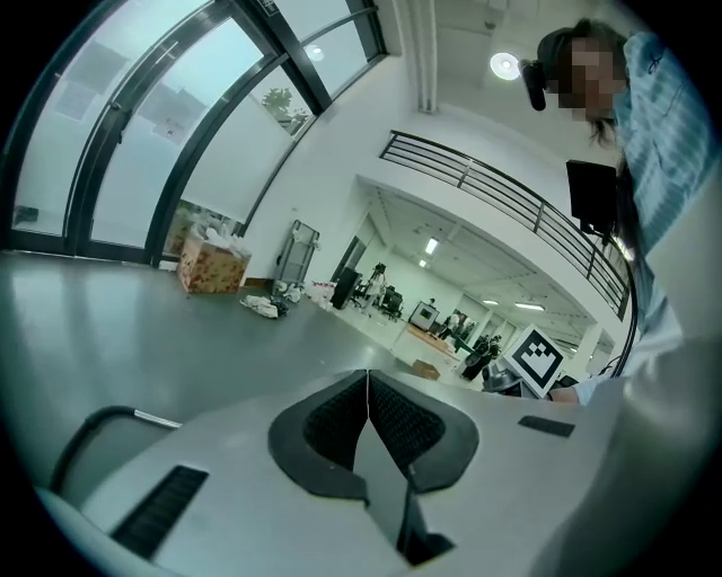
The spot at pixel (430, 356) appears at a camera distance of 303.5 cm.
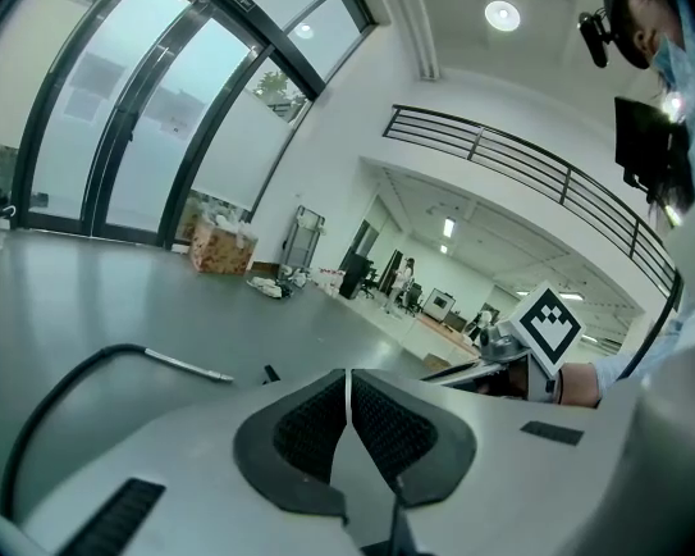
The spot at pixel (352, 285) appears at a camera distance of 458.7 cm.
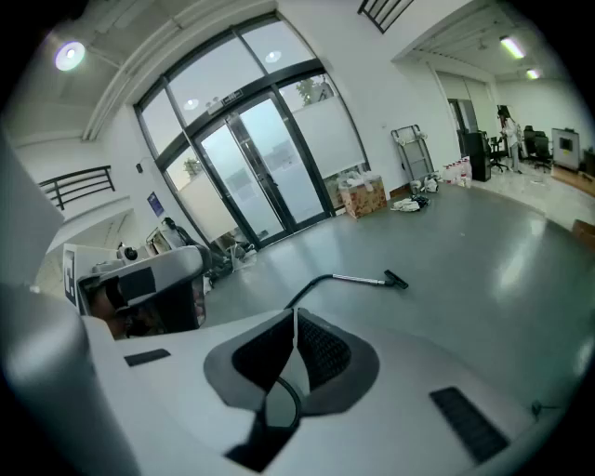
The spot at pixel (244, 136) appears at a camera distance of 190.6 cm.
